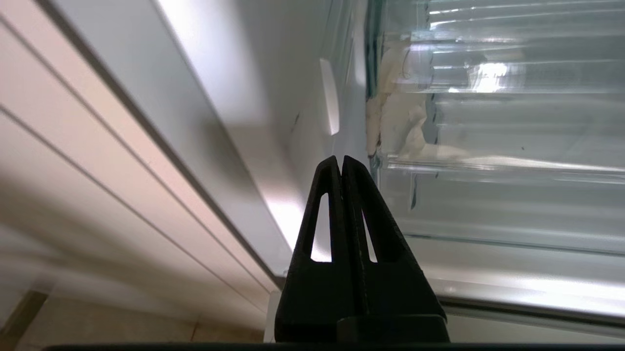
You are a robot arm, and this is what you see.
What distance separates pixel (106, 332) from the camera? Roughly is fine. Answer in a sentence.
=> From the viewpoint of this photo, pixel (106, 332) is 103 cm away.
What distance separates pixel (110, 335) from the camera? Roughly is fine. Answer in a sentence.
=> From the viewpoint of this photo, pixel (110, 335) is 102 cm away.
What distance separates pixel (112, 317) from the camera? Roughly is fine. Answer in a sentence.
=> From the viewpoint of this photo, pixel (112, 317) is 105 cm away.
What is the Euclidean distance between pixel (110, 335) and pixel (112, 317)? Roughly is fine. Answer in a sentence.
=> As the crow flies, pixel (110, 335) to pixel (112, 317) is 6 cm.
